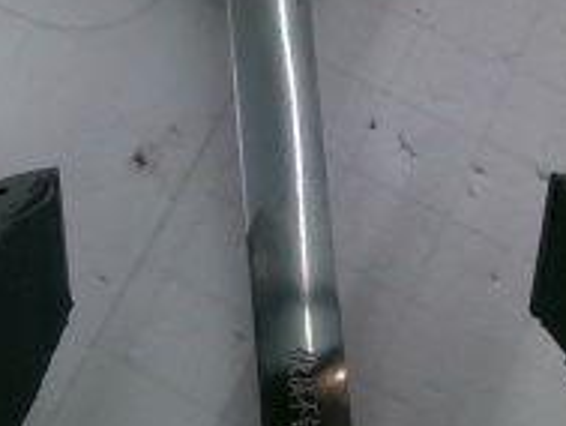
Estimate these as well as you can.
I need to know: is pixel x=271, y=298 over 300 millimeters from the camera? no
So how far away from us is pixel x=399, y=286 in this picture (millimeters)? 138 millimeters
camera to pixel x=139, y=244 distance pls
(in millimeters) 136 millimeters
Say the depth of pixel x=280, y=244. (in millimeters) 134 millimeters
